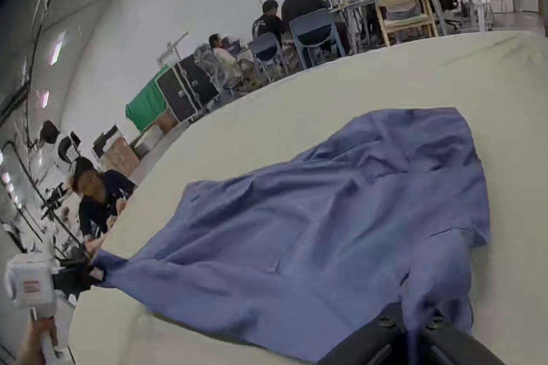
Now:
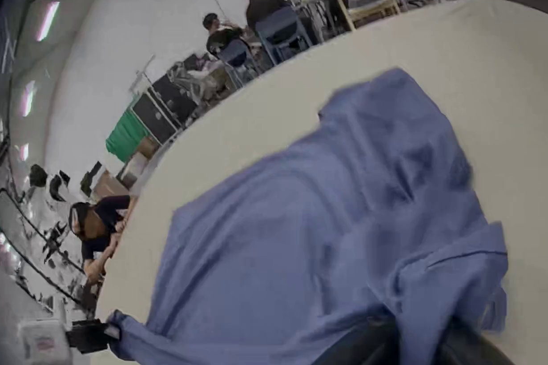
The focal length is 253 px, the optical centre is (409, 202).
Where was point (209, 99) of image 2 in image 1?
[232, 88]
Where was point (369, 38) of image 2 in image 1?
[405, 56]
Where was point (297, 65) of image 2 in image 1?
[329, 71]
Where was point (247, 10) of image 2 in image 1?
[283, 5]
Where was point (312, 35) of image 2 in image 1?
[344, 40]
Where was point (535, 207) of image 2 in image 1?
out of view
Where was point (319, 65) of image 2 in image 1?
[350, 76]
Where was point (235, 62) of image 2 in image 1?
[264, 55]
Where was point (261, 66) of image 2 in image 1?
[289, 64]
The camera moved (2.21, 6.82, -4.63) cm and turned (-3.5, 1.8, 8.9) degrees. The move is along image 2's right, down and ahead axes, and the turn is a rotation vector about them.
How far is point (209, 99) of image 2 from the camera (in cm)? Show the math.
In image 1: (232, 88)
Lens distortion: too large to triangulate
Estimated depth ≈ 292.4 cm
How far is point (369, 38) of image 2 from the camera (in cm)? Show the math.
In image 1: (405, 56)
Lens distortion: too large to triangulate
Estimated depth ≈ 78.4 cm
